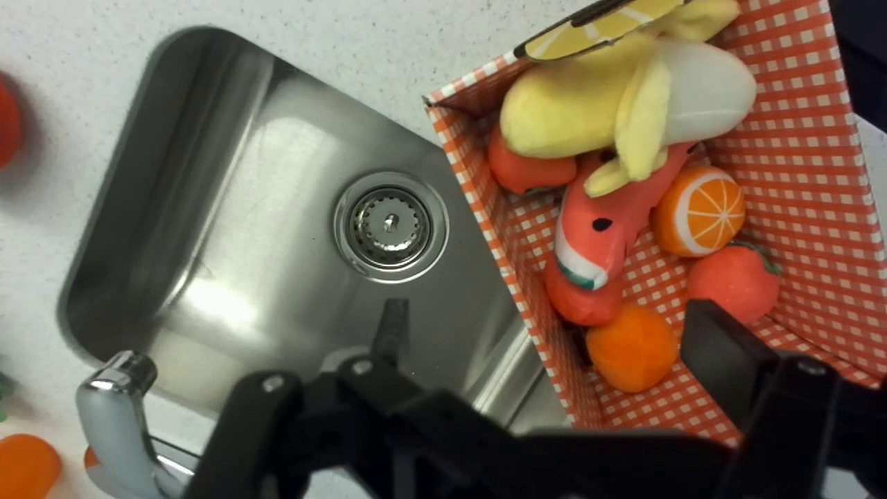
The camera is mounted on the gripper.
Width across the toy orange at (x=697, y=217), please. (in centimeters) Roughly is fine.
Maybe 5 cm.
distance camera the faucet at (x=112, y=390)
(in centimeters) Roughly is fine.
Its depth is about 22 cm.
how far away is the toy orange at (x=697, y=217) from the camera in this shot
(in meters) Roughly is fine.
It's 0.30 m away.
